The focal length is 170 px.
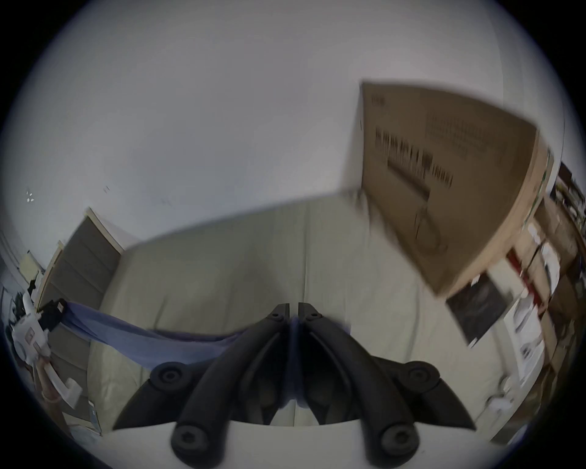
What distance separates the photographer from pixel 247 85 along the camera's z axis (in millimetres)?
416

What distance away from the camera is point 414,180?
0.39m

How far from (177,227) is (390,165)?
0.94 m

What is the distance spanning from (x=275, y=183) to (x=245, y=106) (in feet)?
1.09

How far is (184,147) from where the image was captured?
1.690ft

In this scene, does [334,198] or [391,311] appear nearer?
[391,311]

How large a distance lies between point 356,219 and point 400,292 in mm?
299

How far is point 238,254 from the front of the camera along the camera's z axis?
0.55 m

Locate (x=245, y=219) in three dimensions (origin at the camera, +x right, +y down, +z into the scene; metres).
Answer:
(-0.187, -0.059, 0.674)

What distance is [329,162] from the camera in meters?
0.67

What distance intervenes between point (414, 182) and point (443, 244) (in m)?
0.19

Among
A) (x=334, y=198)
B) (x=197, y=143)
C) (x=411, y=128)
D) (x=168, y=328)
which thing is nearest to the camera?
(x=411, y=128)

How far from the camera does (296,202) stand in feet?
2.31

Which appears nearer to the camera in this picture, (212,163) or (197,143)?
(197,143)

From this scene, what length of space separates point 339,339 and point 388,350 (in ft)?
1.18

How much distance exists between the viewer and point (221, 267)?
0.52 meters

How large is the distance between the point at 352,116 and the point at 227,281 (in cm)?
72.2

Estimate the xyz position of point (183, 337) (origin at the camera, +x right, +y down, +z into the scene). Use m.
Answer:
(-0.301, 0.284, 0.363)

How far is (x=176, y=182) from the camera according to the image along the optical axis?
0.60 metres

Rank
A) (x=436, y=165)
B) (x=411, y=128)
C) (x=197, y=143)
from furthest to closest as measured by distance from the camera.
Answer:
(x=197, y=143) > (x=411, y=128) > (x=436, y=165)

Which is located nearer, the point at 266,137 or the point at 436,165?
the point at 436,165

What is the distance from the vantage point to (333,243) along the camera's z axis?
530mm

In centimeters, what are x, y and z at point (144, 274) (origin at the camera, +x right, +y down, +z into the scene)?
(-62.7, 16.7, 54.5)
